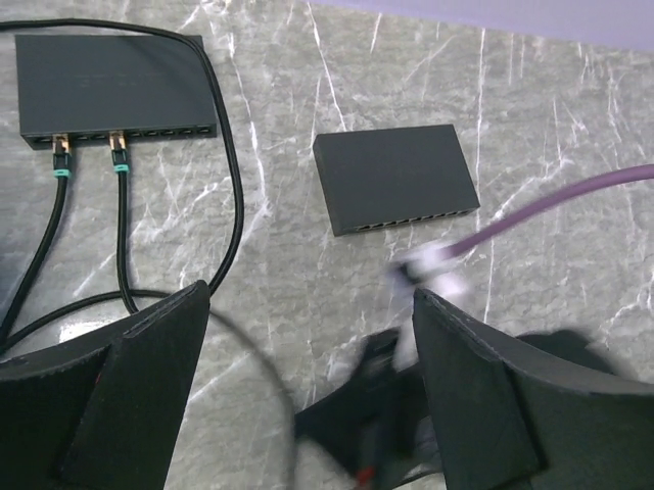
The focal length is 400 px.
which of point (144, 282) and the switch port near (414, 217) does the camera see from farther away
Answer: It's the switch port near (414, 217).
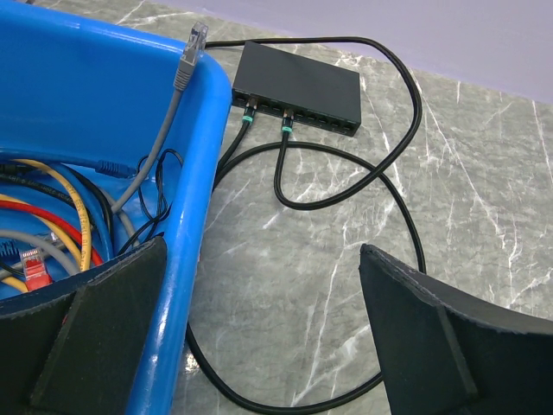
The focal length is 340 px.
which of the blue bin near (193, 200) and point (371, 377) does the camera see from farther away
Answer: It's point (371, 377).
